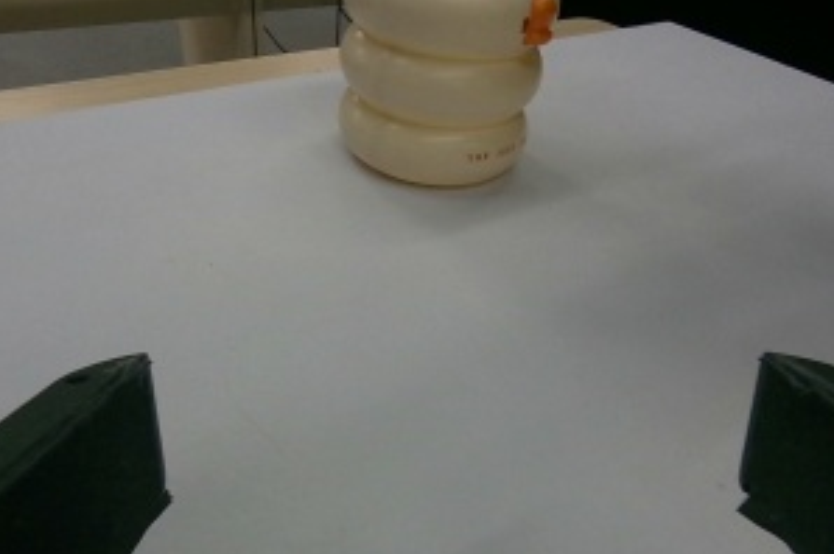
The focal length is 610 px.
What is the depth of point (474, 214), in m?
0.31
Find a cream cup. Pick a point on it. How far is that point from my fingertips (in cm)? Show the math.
Where the fingertips would meet: at (454, 370), depth ≈ 11.4 cm
Cream cup: at (440, 102), depth ≈ 28.4 cm
Forward = object depth − fingertip depth = 28.4 − 11.4 = 17.0 cm
Right of the fingertips ≈ 0.8 cm
Down from the fingertips ≈ -11.5 cm
Straight-line distance = √(forward² + right² + down²) = √(17.0² + 0.8² + (-11.5)²) = 20.5 cm
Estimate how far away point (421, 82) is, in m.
0.28
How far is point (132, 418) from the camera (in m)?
0.08
